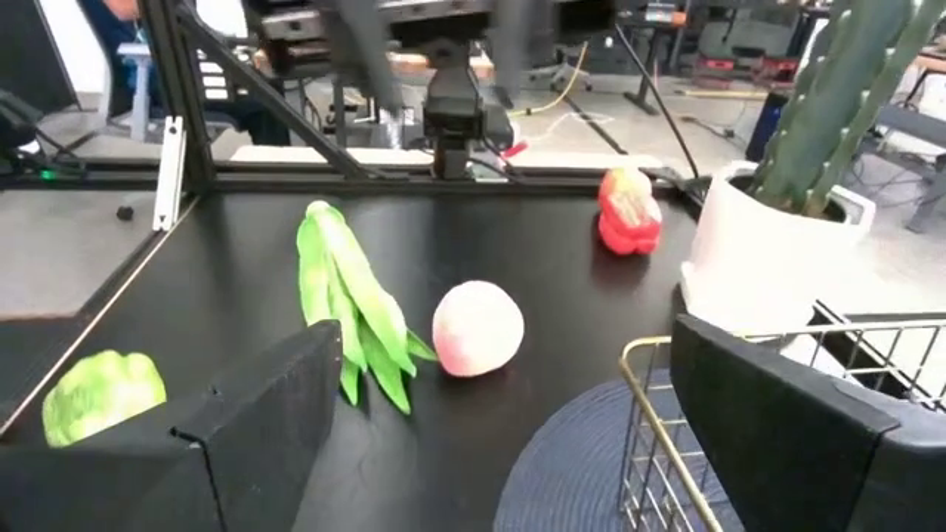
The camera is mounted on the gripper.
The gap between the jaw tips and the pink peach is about 275mm.
